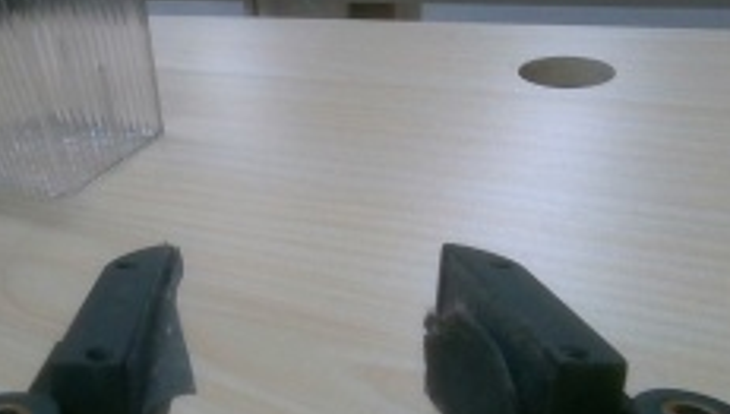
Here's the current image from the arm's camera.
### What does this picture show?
Two dark gripper fingers reach over a pale wood-grain tabletop that has a clear ribbed container at the left and a round dark spot towards the back.

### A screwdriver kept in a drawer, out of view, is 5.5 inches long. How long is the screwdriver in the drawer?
5.5 inches

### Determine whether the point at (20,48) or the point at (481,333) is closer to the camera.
The point at (481,333).

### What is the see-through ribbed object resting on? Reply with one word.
Table

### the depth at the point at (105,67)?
309 mm.

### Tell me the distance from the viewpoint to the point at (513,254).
261 mm.

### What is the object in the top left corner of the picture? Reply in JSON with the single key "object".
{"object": "clear ribbed container"}

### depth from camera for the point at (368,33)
481 mm.

